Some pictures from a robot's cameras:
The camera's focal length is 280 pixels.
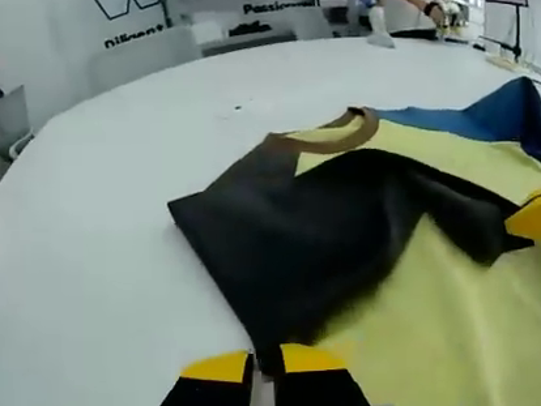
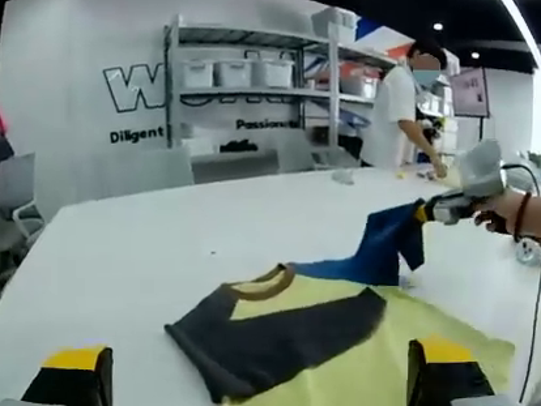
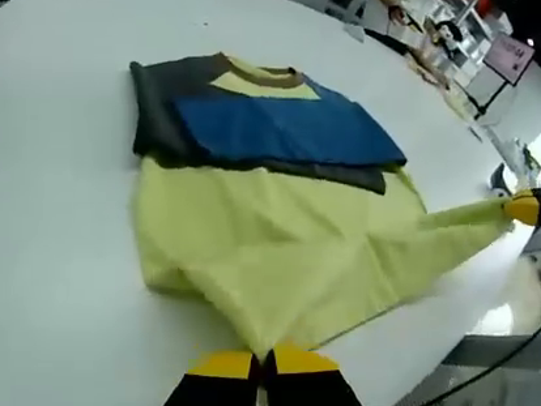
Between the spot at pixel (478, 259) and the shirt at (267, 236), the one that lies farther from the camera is the spot at pixel (478, 259).
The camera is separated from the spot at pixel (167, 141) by 8.0 inches.
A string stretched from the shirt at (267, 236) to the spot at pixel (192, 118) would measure 5.1 inches.
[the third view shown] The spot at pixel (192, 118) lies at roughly 9.5 inches from the camera.
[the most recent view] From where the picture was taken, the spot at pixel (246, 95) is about 12.1 inches away.
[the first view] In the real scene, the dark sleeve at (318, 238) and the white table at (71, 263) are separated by 7.5 inches, point to point.
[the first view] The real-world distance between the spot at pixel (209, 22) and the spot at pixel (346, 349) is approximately 82.5 inches.
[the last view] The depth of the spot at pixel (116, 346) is 4.9 inches.
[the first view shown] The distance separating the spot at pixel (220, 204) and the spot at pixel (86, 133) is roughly 15.7 inches.
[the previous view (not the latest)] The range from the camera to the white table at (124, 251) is 22.0 inches.
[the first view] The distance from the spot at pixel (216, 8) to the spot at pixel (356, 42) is 73.6 inches.
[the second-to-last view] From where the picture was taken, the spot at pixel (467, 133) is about 145.8 inches away.
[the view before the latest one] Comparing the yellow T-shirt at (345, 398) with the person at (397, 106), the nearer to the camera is the yellow T-shirt.
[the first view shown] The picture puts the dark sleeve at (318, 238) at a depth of 6.5 inches.
